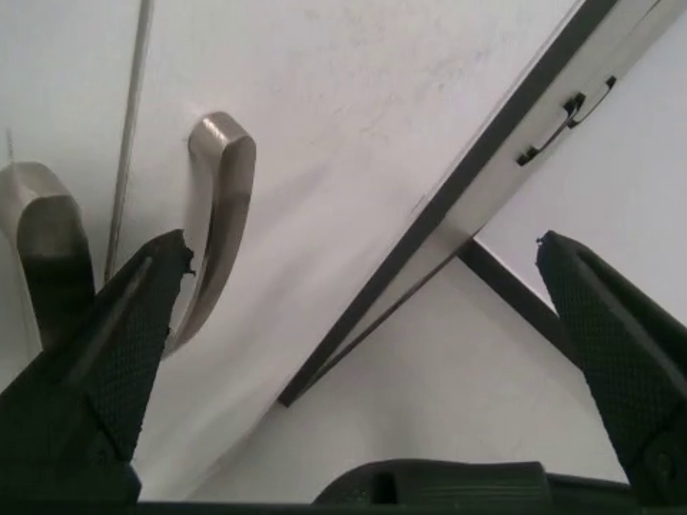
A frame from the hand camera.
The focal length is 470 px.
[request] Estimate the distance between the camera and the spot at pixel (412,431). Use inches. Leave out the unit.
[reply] 32.4
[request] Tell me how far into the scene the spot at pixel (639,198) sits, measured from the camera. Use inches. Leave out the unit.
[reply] 32.4
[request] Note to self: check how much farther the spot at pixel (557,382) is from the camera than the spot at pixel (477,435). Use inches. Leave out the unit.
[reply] 6.2
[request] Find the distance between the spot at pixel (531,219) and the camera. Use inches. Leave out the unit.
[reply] 36.8
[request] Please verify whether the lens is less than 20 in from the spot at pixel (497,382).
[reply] no
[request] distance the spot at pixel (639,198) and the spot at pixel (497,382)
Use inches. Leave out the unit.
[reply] 16.5
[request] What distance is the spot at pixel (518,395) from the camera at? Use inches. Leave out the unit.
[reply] 36.4
